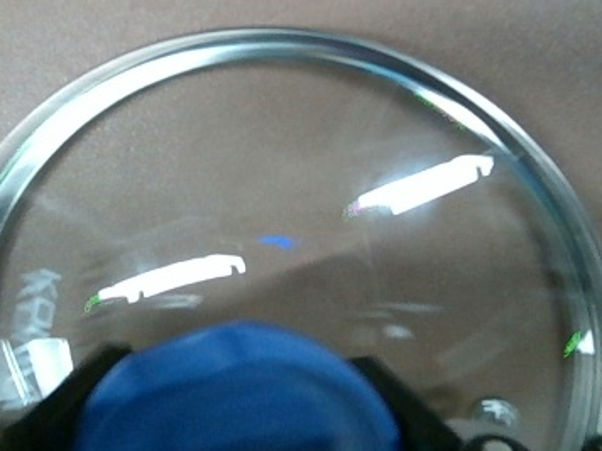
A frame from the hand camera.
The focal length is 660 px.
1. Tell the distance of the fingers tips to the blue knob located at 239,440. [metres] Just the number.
0.046
